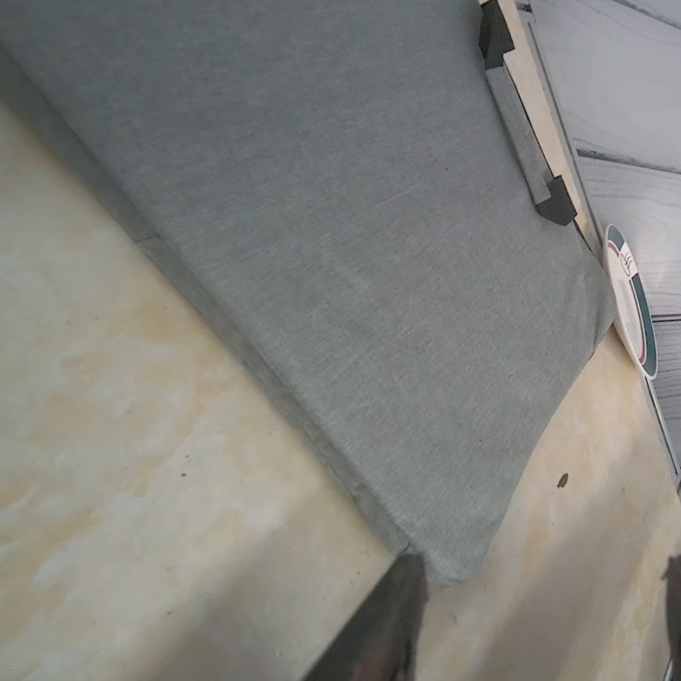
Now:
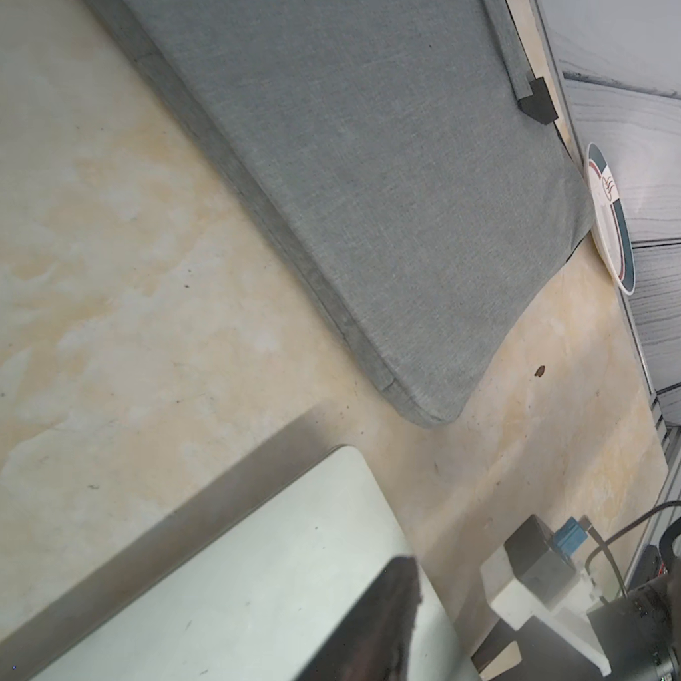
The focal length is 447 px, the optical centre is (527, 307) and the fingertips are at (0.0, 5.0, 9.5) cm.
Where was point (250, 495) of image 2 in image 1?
out of view
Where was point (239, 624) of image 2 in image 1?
out of view
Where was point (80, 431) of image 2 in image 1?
[56, 676]
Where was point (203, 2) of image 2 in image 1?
[208, 177]
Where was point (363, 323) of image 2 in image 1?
[375, 490]
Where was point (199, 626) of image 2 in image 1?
out of view
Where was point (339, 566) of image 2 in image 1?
out of view
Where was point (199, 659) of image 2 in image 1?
out of view
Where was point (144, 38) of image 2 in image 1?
[143, 224]
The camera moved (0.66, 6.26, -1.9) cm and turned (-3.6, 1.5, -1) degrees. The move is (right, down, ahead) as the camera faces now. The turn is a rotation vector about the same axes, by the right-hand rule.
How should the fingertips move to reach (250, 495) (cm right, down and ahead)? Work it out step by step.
In image 1: out of view, so can't triangulate
Depth ≈ 22.3 cm
Right of the camera ≈ -13.8 cm
Down from the camera ≈ 8.8 cm
Offset = (right, down, depth) − fingertips = (-13.8, 8.8, 22.3) − (0.0, 5.0, 9.5) = (-13.8, 3.8, 12.8) cm
Between the fingers? no
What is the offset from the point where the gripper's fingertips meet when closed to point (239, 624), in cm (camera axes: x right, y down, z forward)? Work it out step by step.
In image 1: out of view, so can't triangulate
Depth ≈ 20.6 cm
Right of the camera ≈ -13.3 cm
Down from the camera ≈ 13.7 cm
Offset = (right, down, depth) − fingertips = (-13.3, 13.7, 20.6) − (0.0, 5.0, 9.5) = (-13.3, 8.7, 11.1) cm
Between the fingers? no
